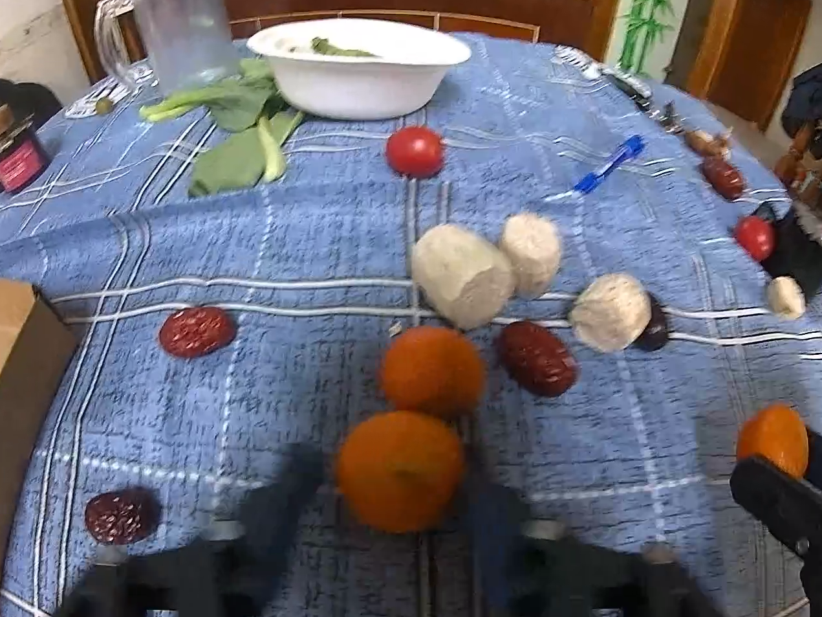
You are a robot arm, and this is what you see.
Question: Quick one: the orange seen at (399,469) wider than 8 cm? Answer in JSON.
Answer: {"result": false}

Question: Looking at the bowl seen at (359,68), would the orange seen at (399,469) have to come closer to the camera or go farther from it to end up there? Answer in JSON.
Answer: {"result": "farther"}

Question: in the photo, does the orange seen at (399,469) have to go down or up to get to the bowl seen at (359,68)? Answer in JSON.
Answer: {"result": "up"}

